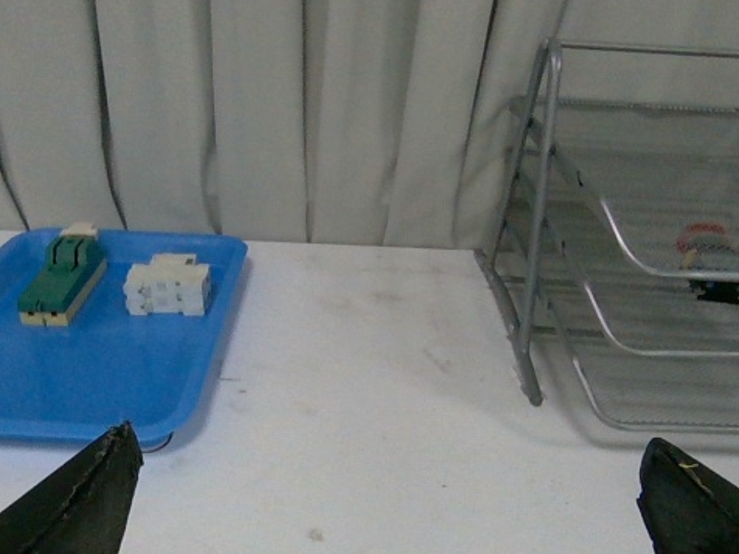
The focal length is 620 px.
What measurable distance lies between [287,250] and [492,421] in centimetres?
36.0

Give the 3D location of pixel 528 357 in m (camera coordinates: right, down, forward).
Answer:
(0.139, 0.071, 0.552)

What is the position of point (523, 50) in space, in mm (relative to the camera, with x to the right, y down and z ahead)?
(151, -223, 631)

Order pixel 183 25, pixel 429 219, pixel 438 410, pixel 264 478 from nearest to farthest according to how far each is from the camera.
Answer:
pixel 264 478 → pixel 438 410 → pixel 183 25 → pixel 429 219

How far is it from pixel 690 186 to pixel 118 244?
645 millimetres

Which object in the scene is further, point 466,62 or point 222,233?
point 222,233

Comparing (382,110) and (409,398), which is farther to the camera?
(382,110)

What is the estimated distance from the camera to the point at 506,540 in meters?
0.397

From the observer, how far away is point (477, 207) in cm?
72.3

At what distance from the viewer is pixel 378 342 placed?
591 millimetres

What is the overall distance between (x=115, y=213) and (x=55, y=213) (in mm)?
73

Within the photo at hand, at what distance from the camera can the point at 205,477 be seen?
41.9 centimetres

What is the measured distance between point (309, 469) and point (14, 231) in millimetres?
519

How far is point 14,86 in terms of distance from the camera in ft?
2.065

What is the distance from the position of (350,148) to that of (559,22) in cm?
23.9

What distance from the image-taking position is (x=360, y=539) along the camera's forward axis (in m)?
0.388

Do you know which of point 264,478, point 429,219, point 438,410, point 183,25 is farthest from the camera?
point 429,219

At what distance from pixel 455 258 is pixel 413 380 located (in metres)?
0.256

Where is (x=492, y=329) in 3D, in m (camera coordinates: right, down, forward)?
(0.121, 0.053, 0.622)

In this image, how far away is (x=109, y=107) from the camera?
25.58 inches

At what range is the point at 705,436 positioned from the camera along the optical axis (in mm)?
502

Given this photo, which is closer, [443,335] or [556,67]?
[556,67]

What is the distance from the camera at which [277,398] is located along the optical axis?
0.508 meters
